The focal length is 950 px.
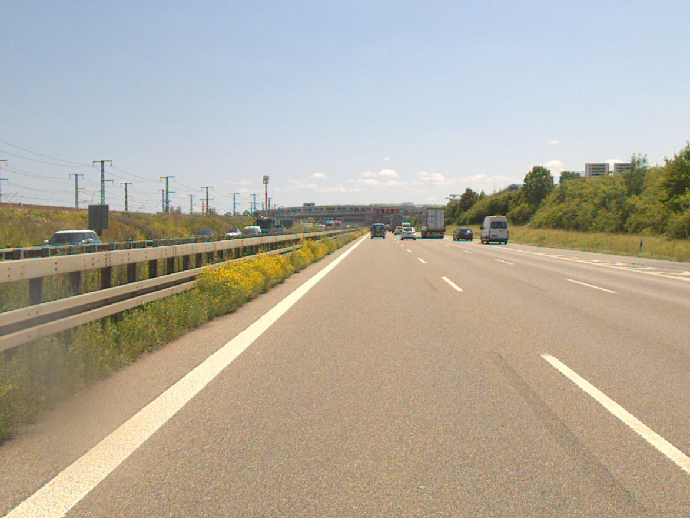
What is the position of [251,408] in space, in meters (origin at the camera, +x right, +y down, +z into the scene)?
(-0.76, 1.17, 7.92)

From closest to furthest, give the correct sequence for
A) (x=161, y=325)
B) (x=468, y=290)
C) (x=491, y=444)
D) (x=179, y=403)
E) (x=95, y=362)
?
(x=491, y=444), (x=179, y=403), (x=95, y=362), (x=161, y=325), (x=468, y=290)

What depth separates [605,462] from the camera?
6.04 meters

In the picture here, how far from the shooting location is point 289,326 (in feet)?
47.0

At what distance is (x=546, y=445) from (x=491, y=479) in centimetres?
105

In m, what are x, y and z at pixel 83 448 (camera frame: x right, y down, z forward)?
(-1.77, 1.22, 6.60)

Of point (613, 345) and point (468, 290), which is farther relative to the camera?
point (468, 290)

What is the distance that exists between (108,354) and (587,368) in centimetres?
508

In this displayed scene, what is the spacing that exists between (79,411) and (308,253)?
1054 inches

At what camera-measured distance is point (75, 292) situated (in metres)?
11.0

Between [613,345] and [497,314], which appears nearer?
[613,345]

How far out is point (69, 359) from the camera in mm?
9229

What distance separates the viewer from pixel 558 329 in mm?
13989

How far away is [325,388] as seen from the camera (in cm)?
892

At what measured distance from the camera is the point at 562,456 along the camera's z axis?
6.20 metres

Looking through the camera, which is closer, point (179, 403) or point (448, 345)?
point (179, 403)

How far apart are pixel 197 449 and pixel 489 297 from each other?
46.9 feet

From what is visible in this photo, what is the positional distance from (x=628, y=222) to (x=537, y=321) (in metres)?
65.5

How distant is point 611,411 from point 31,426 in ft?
15.0

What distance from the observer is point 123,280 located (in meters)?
14.0

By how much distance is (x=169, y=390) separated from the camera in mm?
8744

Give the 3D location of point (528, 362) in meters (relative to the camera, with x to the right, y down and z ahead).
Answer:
(2.05, 1.10, 10.55)

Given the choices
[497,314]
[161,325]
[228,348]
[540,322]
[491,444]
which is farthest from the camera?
[497,314]
